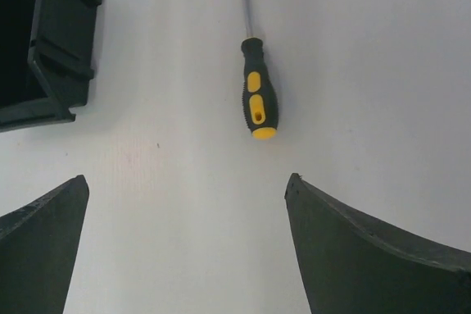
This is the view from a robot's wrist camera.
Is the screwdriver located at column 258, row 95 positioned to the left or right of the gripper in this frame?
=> Right.
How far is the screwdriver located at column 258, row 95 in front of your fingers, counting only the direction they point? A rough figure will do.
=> 0.10 metres.
